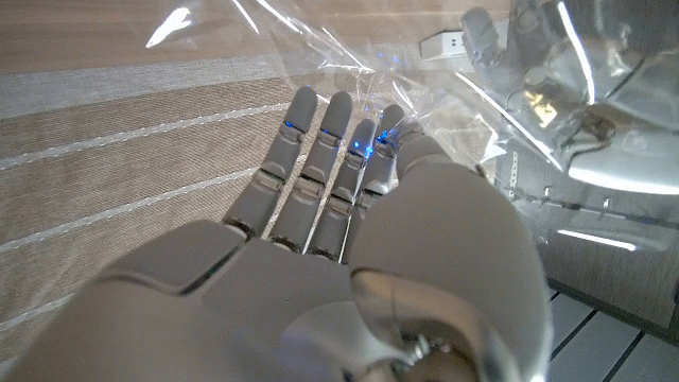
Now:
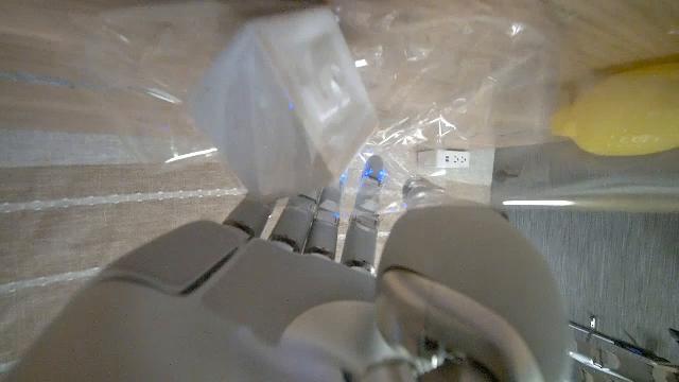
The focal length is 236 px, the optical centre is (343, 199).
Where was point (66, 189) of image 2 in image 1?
[73, 133]
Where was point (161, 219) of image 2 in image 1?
[172, 151]
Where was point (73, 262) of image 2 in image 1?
[107, 201]
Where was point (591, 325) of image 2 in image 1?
[607, 206]
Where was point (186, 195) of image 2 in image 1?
[188, 124]
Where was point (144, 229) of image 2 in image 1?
[159, 163]
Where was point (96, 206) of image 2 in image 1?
[107, 146]
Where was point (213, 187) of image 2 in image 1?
[212, 112]
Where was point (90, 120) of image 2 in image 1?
[64, 42]
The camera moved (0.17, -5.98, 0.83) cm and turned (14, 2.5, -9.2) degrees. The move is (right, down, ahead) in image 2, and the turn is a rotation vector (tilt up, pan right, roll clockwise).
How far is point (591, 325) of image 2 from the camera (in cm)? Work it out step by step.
Same point in image 1: (607, 206)
Lens distortion: small, but non-square pixels can throw off triangulation
Estimated depth ≈ 145.6 cm
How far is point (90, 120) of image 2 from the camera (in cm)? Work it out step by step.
Same point in image 1: (64, 42)
Lens distortion: small, but non-square pixels can throw off triangulation
Estimated depth ≈ 29.2 cm
